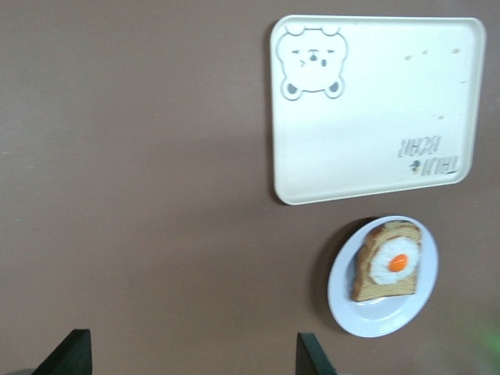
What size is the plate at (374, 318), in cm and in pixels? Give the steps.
Actual span ≈ 21.7 cm
Opposite edges: (337, 322), (428, 231)
Span in the image = √((428 - 337)² + (322 - 231)²) = 129 px
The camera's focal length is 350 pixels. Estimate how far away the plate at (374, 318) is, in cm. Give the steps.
Depth = focal length × actual span / span in the image = 350 × 21.7 / 129 = 58.9 cm
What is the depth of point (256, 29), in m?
0.476
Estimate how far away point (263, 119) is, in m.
0.506
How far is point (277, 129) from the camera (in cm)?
51.2
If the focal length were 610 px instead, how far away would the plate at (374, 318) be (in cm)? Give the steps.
Depth = focal length × actual span / span in the image = 610 × 21.7 / 129 = 102.6 cm
